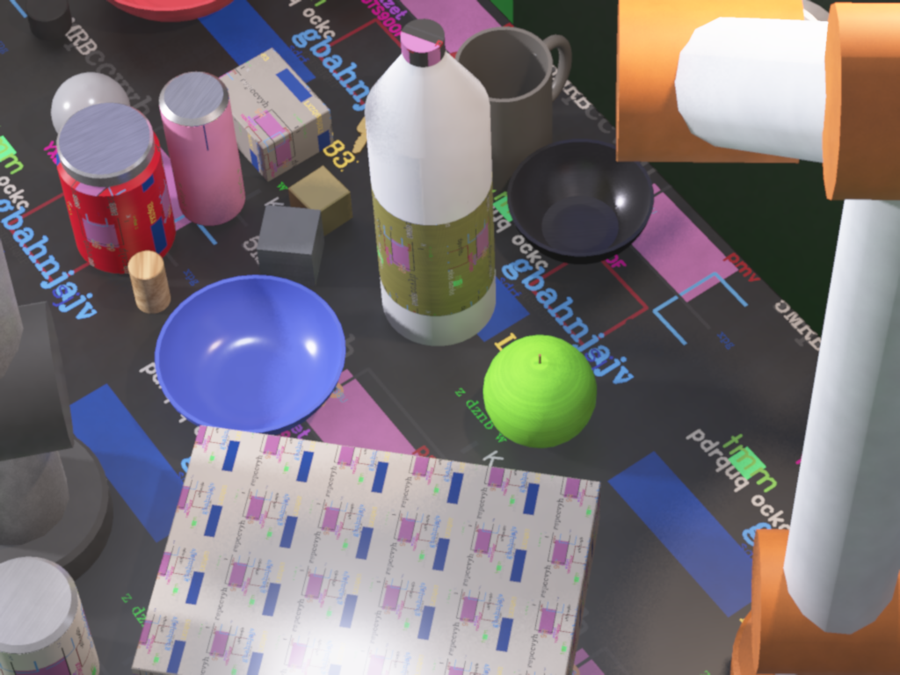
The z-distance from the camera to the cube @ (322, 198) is 2.06 m.
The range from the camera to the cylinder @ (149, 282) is 2.02 m.
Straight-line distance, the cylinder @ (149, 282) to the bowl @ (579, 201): 0.35 m.
